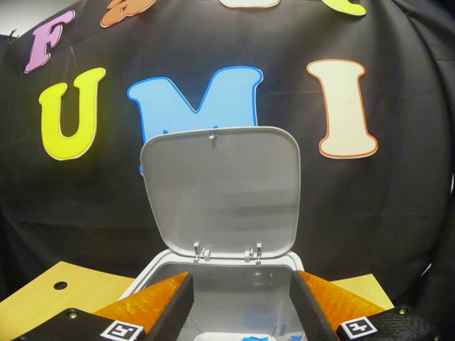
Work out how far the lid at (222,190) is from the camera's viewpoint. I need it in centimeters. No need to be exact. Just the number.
26

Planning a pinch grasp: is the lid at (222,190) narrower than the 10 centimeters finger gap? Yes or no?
No.

